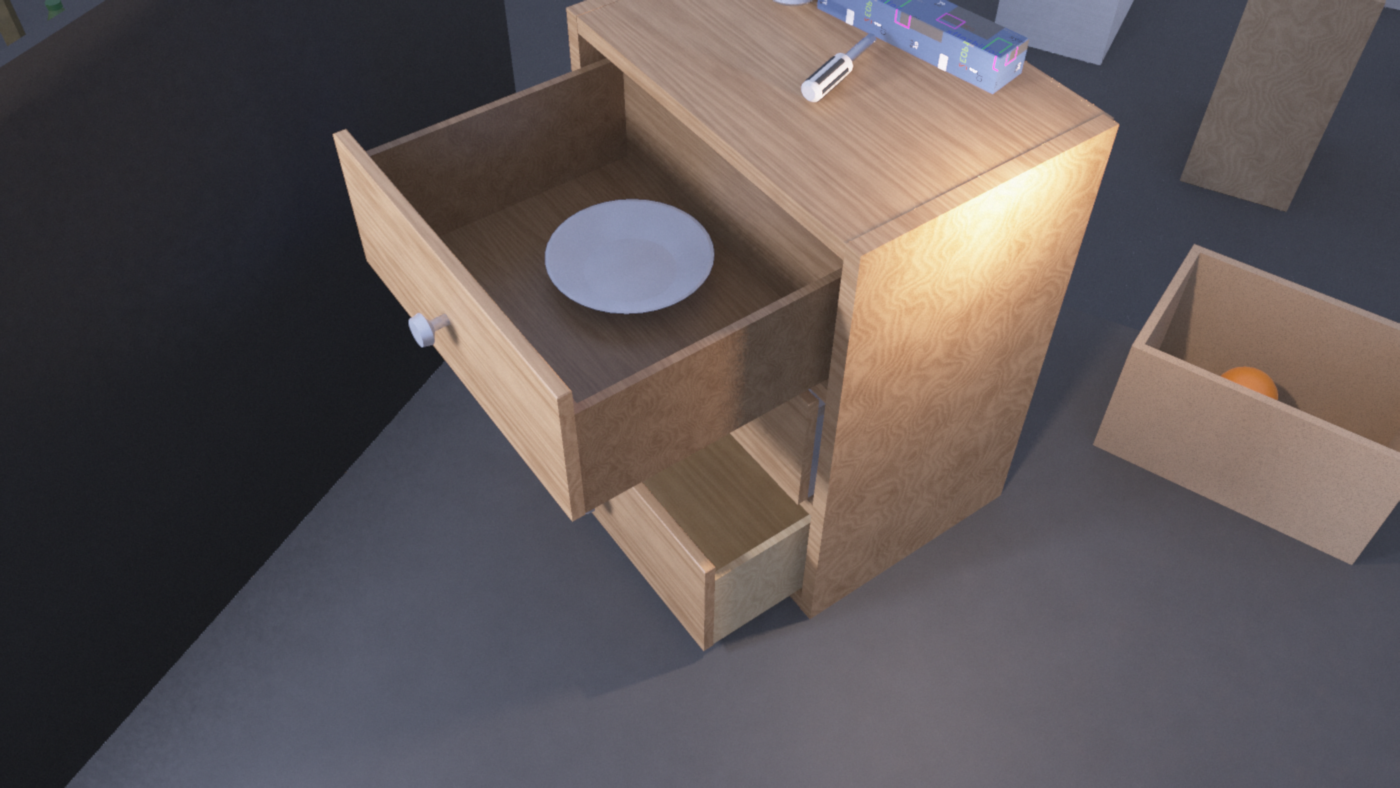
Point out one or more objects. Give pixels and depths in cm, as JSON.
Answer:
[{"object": "screwdriver", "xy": [834, 71], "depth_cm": 102.5}]

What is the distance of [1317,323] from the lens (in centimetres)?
138.6

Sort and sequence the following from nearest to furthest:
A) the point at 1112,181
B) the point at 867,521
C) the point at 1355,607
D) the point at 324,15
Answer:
1. the point at 867,521
2. the point at 1355,607
3. the point at 324,15
4. the point at 1112,181

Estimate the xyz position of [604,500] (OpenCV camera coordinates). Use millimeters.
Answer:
(-75, 83, 951)

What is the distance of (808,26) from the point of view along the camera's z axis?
110.2 centimetres

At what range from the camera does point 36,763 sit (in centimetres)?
139.0

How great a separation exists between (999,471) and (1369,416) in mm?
465

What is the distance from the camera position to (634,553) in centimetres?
128.6

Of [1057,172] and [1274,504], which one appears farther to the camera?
[1274,504]

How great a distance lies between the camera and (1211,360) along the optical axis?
150.3cm

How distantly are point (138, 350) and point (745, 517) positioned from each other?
26.84 inches

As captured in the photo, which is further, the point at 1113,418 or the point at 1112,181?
the point at 1112,181

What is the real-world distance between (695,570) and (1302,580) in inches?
26.83

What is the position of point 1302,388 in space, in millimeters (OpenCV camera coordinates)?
(721, -7, 1453)

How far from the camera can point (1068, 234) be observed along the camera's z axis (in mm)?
1079

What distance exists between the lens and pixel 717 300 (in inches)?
43.28

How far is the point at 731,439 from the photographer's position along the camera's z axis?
141.9cm

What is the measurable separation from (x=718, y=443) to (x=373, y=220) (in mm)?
522
